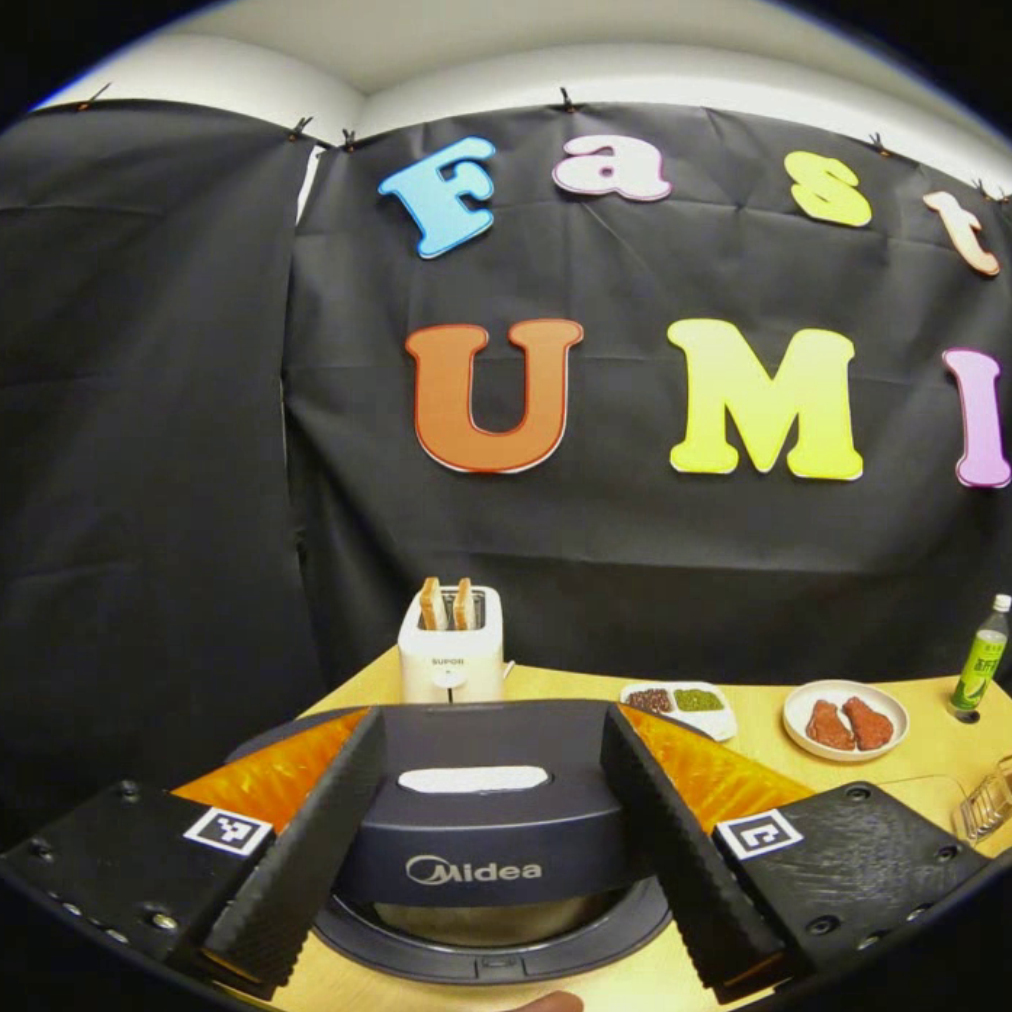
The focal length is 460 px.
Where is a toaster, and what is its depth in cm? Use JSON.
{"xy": [452, 645], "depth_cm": 48.3}
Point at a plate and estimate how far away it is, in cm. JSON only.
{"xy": [845, 720], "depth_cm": 45.6}
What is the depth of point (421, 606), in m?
0.557
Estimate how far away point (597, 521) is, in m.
0.725
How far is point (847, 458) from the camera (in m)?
0.606
